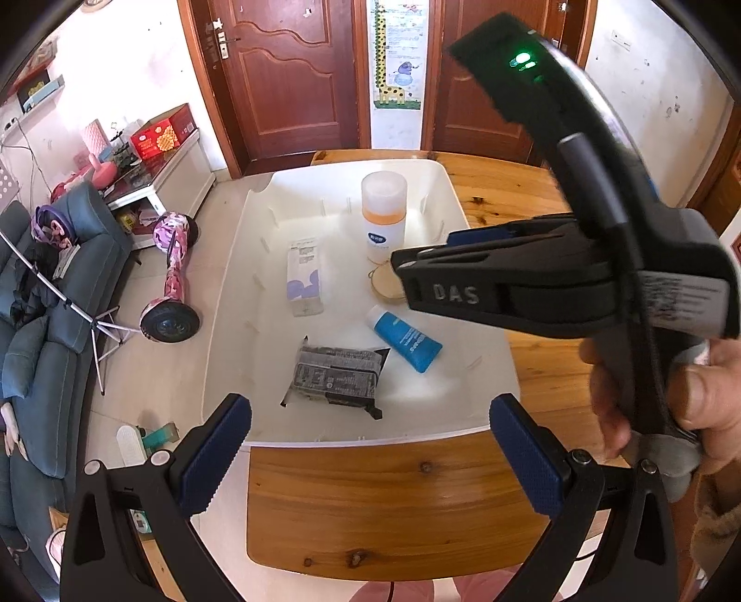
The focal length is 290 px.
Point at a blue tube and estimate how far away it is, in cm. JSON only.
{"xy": [408, 339], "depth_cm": 28.0}
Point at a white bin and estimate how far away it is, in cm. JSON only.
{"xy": [260, 259], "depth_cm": 32.4}
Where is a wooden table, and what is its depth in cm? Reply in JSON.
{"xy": [384, 499], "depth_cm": 22.5}
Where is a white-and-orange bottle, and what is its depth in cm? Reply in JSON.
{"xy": [384, 215], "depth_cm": 26.7}
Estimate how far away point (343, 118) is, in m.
1.43
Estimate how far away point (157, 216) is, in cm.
116.9
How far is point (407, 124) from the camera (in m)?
1.31
